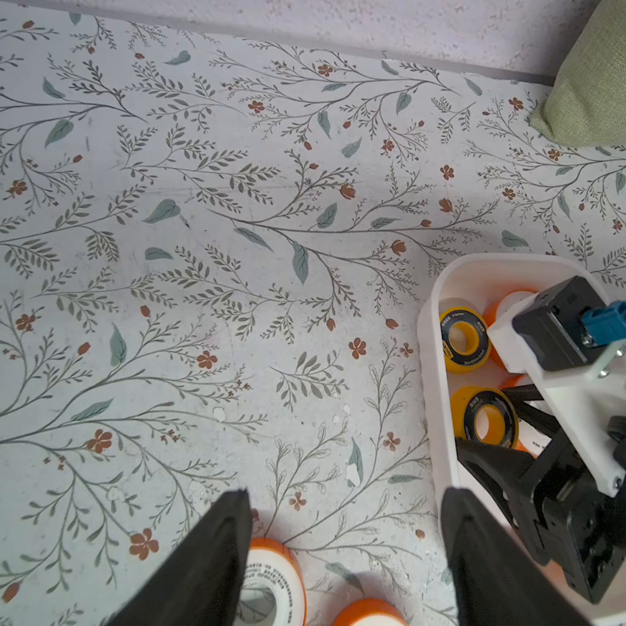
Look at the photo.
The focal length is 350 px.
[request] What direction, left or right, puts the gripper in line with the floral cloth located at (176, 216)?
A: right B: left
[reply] B
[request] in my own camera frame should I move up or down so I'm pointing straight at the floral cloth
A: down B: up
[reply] B
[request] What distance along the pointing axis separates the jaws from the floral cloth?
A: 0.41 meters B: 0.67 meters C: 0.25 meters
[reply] C
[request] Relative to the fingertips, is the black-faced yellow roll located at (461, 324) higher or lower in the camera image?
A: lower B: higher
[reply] B
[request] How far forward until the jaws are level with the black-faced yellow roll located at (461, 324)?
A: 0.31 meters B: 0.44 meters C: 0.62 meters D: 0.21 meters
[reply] D
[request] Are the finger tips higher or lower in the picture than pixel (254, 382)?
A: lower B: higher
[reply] A
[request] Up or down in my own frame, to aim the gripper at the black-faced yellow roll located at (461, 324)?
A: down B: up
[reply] A
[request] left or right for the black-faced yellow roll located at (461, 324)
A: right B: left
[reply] A
